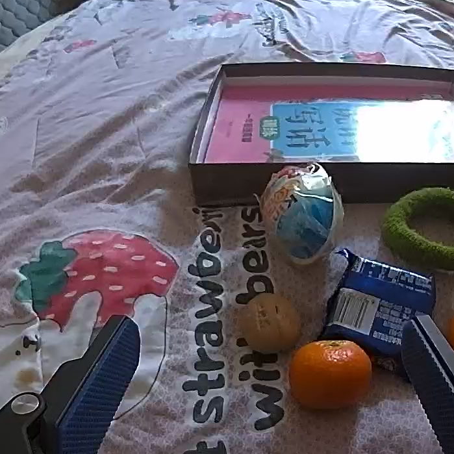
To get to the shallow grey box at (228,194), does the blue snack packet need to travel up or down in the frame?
Up.
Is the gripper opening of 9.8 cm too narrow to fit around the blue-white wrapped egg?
No.
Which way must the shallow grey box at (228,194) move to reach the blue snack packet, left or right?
Right.
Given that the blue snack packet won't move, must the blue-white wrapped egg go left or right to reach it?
Right.
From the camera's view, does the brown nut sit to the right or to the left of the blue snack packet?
Left.
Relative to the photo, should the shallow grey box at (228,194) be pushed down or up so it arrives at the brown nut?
Down.
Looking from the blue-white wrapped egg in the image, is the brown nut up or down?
Down.
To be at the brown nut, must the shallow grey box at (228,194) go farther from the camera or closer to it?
Closer.
